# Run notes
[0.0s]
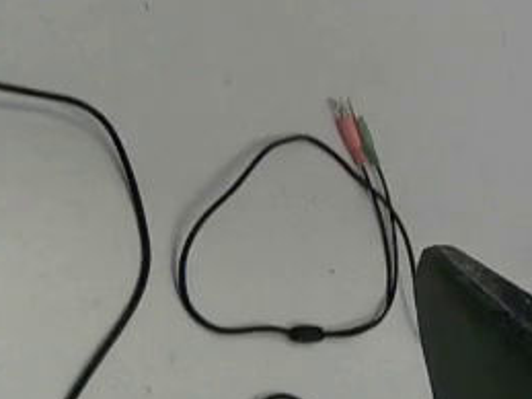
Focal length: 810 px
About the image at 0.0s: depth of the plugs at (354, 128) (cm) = 51.0
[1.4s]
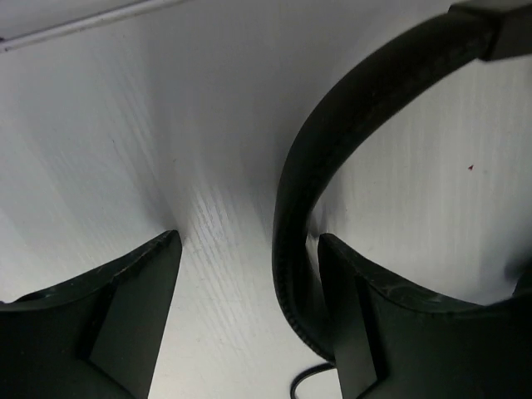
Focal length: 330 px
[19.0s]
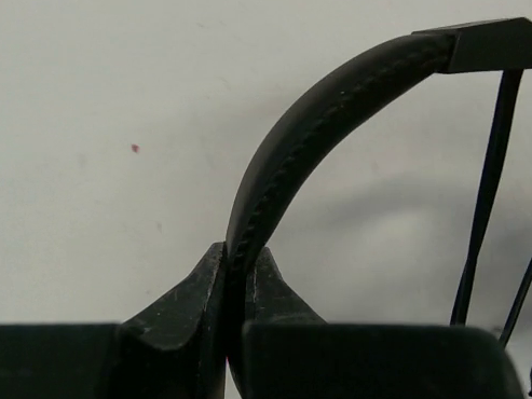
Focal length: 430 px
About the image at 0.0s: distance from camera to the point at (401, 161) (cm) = 54.8
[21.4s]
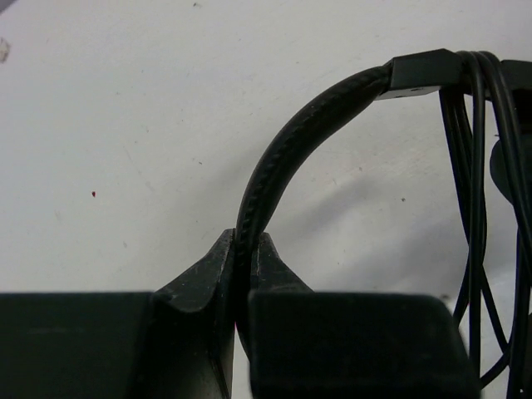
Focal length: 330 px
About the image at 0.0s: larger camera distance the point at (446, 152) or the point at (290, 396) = point at (446, 152)
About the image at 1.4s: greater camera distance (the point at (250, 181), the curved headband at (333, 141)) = point at (250, 181)
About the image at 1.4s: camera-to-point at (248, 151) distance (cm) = 13.3
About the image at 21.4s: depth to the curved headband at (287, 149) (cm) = 11.8
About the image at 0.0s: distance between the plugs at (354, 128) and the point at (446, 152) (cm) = 11.4
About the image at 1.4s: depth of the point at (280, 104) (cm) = 12.4
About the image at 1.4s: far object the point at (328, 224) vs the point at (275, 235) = point at (328, 224)
